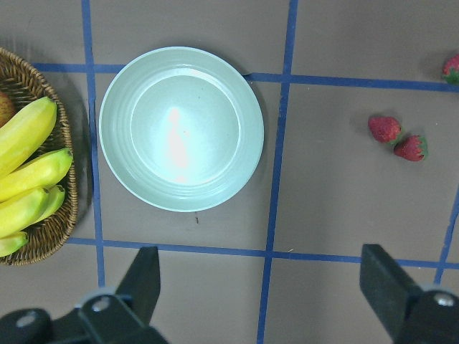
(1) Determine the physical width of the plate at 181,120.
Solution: 19.6 centimetres
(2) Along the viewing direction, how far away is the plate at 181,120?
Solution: 41.3 centimetres
